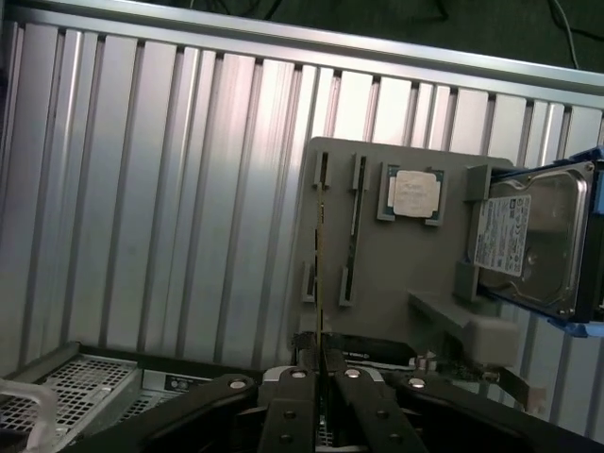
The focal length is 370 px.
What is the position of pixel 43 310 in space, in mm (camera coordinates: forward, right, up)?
(372, -260, -80)

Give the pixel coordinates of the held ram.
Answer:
[321,275]

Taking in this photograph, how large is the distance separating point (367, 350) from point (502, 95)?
0.289 metres

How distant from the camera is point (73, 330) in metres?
0.374

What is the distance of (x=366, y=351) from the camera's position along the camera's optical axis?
0.982ft

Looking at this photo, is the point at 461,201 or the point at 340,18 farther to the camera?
the point at 340,18

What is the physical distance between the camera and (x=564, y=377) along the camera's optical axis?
1.270ft

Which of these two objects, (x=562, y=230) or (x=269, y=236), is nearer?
(x=562, y=230)

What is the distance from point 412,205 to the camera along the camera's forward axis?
0.352 m

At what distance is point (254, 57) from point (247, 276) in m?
0.221

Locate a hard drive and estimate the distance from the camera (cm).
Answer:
[529, 242], 26.5 cm

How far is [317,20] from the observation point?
118.9cm

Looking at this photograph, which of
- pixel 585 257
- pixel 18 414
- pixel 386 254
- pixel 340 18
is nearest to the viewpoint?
pixel 585 257

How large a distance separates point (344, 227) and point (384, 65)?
169mm

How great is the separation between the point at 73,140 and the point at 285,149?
0.214 m

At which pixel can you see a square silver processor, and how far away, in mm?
[415,193], 352 mm

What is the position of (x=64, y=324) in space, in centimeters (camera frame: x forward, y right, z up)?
(37.3, -24.0, -9.4)

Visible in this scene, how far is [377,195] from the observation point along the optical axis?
14.25 inches

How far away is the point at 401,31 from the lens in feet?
3.911

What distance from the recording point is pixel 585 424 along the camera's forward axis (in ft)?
1.277
